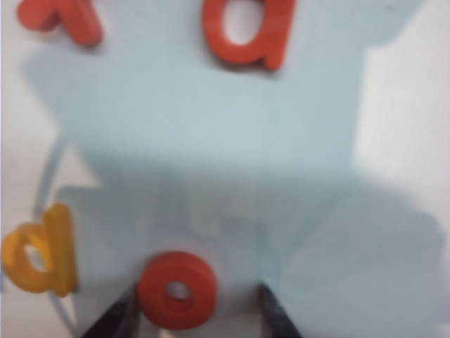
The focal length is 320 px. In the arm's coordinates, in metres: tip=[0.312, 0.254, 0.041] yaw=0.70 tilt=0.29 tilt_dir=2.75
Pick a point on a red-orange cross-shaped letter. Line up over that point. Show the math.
Red-orange cross-shaped letter: pixel (38, 14)
Where the gripper would land: (199, 291)
Error right in the picture ~ -0.040 m
Error up in the picture ~ 0.075 m
Picture right, in the arm's axes = (cos(yaw), sin(yaw)) = (cos(0.70), sin(0.70)) = (0.765, 0.644)
Picture up, in the arm's axes = (-sin(yaw), cos(yaw)) = (-0.644, 0.765)
Move = error right * picture right + error up * picture up = -0.040 * (0.765, 0.644) + 0.075 * (-0.644, 0.765) = (-0.079, 0.032) m
New position = tip + move = (0.312, 0.254) + (-0.079, 0.032) = (0.233, 0.286) m
Length of the move = sqrt((-0.079)**2 + 0.032**2) = 0.085 m
Lined up before moving (within 0.02 m)? 0.085 >= 0.02, so no
